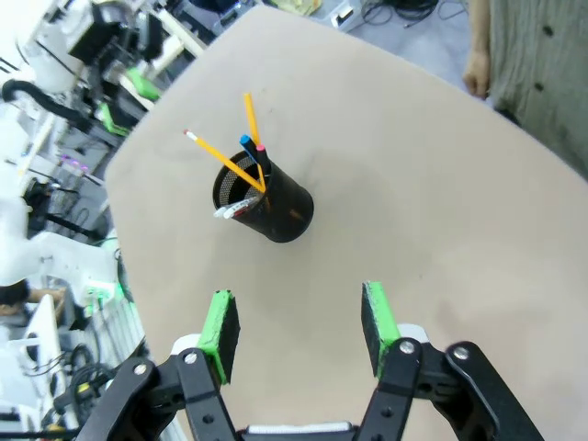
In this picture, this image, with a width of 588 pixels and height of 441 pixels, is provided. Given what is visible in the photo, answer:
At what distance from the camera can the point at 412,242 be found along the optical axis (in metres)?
0.340

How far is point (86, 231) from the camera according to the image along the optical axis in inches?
92.12

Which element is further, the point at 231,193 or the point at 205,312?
the point at 205,312

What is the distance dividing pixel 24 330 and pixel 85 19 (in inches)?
68.16

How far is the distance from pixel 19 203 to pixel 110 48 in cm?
57.0

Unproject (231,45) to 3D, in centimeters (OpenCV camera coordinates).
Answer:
(-14.1, -40.9, 66.0)

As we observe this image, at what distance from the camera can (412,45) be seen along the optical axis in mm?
1455

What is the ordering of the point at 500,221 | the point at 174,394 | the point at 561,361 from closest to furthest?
the point at 174,394
the point at 561,361
the point at 500,221

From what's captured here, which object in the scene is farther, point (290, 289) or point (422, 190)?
point (290, 289)

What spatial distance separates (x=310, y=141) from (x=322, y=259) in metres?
0.170

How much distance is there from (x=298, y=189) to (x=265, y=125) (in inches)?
6.85

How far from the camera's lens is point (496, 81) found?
1.474ft

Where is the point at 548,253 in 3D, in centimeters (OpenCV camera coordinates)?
(25.0, 2.4, 26.0)

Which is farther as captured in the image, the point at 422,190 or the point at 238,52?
the point at 238,52

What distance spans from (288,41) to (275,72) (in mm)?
78

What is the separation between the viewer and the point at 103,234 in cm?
223.3

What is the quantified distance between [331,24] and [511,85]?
65.64 inches

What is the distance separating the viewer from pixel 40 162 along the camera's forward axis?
7.050ft

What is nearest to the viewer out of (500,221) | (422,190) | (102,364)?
(500,221)

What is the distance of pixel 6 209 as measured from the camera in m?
0.560

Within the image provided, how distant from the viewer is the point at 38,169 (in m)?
2.101

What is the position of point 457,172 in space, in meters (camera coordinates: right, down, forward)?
(0.180, -0.062, 0.335)

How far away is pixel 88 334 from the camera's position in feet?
2.697
